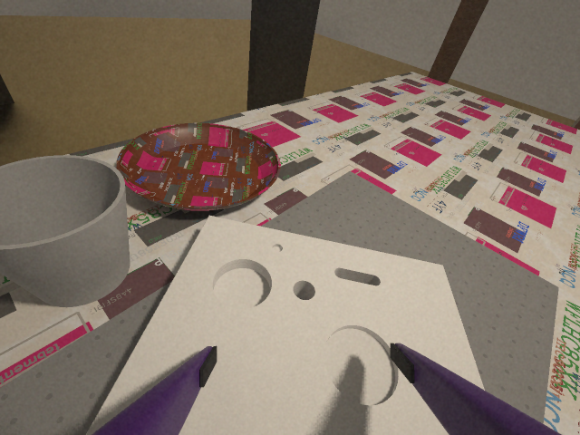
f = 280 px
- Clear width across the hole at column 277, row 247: 0.9 centimetres
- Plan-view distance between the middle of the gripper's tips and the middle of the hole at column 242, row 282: 6.9 centimetres
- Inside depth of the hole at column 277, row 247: 0.3 centimetres
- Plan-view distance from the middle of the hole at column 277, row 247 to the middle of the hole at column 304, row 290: 4.5 centimetres
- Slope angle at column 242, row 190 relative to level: 0°
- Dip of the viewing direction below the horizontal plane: 42°
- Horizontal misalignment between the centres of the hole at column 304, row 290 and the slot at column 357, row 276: 4.8 centimetres
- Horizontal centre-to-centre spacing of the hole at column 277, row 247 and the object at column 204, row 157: 16.2 centimetres
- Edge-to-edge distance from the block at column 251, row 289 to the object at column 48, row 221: 4.3 centimetres
